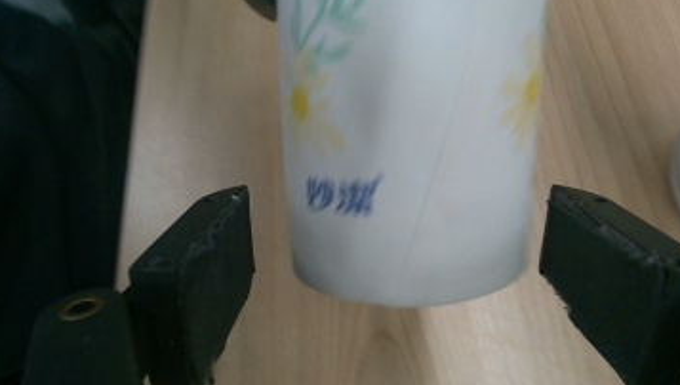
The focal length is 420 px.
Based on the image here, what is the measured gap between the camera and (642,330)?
0.217 feet

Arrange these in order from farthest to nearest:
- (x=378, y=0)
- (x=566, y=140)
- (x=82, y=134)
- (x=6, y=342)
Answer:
(x=82, y=134), (x=6, y=342), (x=566, y=140), (x=378, y=0)

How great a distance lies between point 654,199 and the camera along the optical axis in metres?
0.171

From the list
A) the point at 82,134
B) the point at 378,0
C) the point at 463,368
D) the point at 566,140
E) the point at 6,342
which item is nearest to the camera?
the point at 378,0

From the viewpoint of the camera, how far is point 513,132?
0.290ft

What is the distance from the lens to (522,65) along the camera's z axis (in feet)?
0.281

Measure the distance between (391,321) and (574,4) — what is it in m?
0.186

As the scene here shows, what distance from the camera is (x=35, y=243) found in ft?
0.727

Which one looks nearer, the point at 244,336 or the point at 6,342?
the point at 244,336

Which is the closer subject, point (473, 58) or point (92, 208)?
point (473, 58)

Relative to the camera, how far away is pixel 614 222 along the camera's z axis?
0.253ft

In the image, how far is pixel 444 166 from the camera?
8.6cm

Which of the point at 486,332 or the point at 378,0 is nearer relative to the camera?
the point at 378,0

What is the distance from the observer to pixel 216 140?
0.600 ft

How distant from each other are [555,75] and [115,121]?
25.0cm

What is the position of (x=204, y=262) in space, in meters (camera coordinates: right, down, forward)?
(-0.023, 0.012, 0.073)

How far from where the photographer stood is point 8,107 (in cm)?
23.8

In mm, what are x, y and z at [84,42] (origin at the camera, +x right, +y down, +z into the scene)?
(-175, -103, 290)

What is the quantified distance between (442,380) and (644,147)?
0.137 metres

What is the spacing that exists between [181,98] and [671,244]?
18.5 cm

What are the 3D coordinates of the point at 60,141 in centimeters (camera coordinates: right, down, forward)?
(-15.9, -2.9, 24.2)

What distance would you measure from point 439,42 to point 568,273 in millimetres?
56

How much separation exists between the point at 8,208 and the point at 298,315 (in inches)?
6.82
